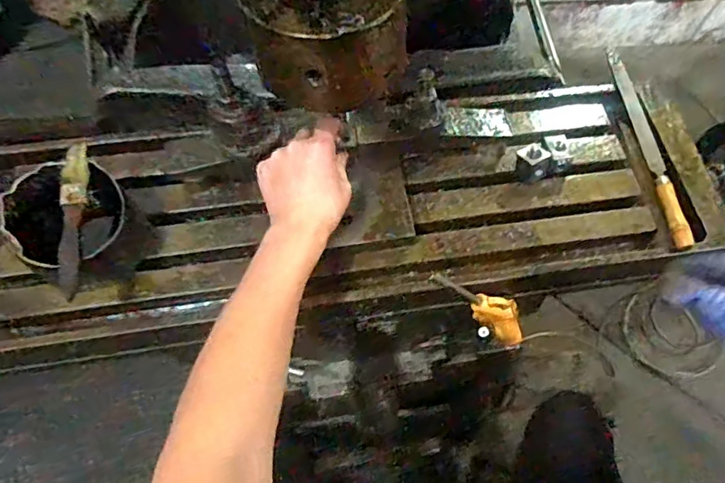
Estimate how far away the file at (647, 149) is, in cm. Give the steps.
Opposite edges: (615, 52), (686, 250)
True size across the view ≈ 24.4 cm
Size in pixels = sqrt((686 - 615)^2 + (250 - 52)^2) = 210 px
Focal length ≈ 530 px
Distance = focal length * true size / size in pixels = 530 * 24.4 / 210 = 61.6 cm
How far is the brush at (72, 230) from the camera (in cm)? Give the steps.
Opposite edges: (80, 142), (67, 300)
True size across the view ≈ 14.7 cm
Size in pixels = sqrt((80 - 67)^2 + (300 - 142)^2) = 159 px
Distance = focal length * true size / size in pixels = 530 * 14.7 / 159 = 49.0 cm
